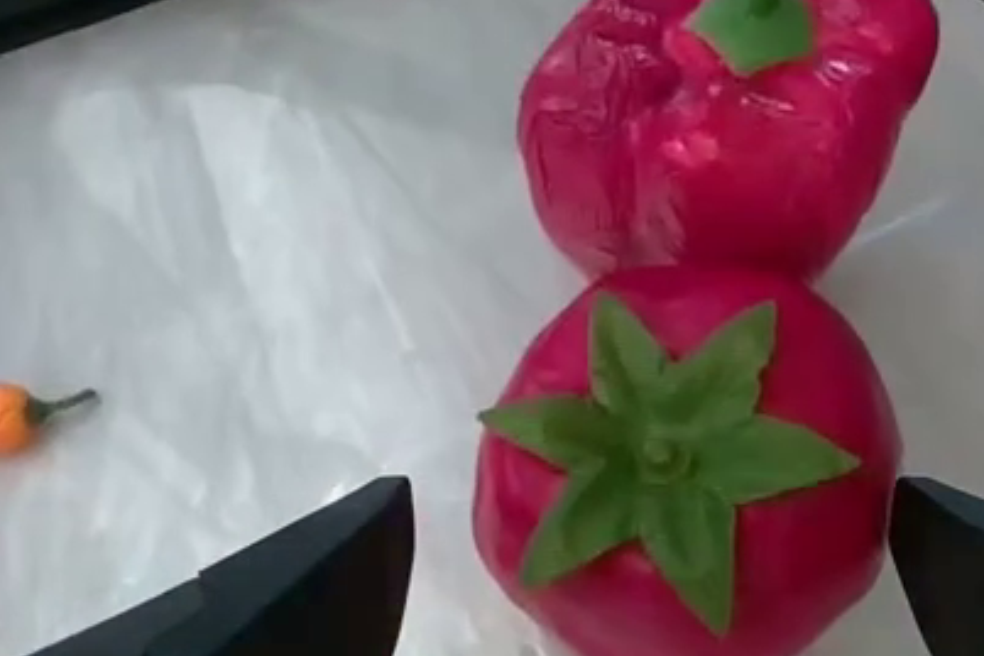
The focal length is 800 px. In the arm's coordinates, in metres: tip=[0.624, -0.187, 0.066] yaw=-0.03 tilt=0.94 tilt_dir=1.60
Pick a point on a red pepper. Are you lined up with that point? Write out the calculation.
Red pepper: at (720, 94)
Spot straight below the gripper: (662, 525)
Error right in the picture: about 0.012 m
Error up in the picture: about 0.062 m
Picture right, in the arm's axes = (cos(yaw), sin(yaw)) = (cos(-0.03), sin(-0.03)) = (1.000, -0.030)
Picture up, in the arm's axes = (-sin(yaw), cos(yaw)) = (0.030, 1.000)
Move = error right * picture right + error up * picture up = 0.012 * (1.000, -0.030) + 0.062 * (0.030, 1.000) = (0.014, 0.062) m
New position = tip + move = (0.624, -0.187) + (0.014, 0.062) = (0.638, -0.125) m
Distance to move = sqrt(0.014^2 + 0.062^2) = 0.064 m
Lined up (within 0.02 m)? 0.064 >= 0.02, so no
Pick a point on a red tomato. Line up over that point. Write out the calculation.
Red tomato: at (813, 529)
Spot straight below the gripper: (662, 525)
Error right in the picture: about 0.019 m
Error up in the picture: about -0.003 m
Picture right, in the arm's axes = (cos(yaw), sin(yaw)) = (cos(-0.03), sin(-0.03)) = (1.000, -0.030)
Picture up, in the arm's axes = (-sin(yaw), cos(yaw)) = (0.030, 1.000)
Move = error right * picture right + error up * picture up = 0.019 * (1.000, -0.030) + (-0.003) * (0.030, 1.000) = (0.019, -0.004) m
New position = tip + move = (0.624, -0.187) + (0.019, -0.004) = (0.643, -0.191) m
Distance to move = sqrt(0.019^2 + (-0.004)^2) = 0.019 m
Already lined up (within 0.02 m)? 0.019 < 0.02, so yes
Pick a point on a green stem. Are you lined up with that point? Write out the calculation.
Green stem: at (764, 8)
Spot straight below the gripper: (662, 525)
Error right in the picture: about 0.021 m
Error up in the picture: about 0.078 m
Picture right, in the arm's axes = (cos(yaw), sin(yaw)) = (cos(-0.03), sin(-0.03)) = (1.000, -0.030)
Picture up, in the arm's axes = (-sin(yaw), cos(yaw)) = (0.030, 1.000)
Move = error right * picture right + error up * picture up = 0.021 * (1.000, -0.030) + 0.078 * (0.030, 1.000) = (0.023, 0.077) m
New position = tip + move = (0.624, -0.187) + (0.023, 0.077) = (0.647, -0.110) m
Distance to move = sqrt(0.023^2 + 0.077^2) = 0.080 m
Lined up (within 0.02 m)? 0.080 >= 0.02, so no
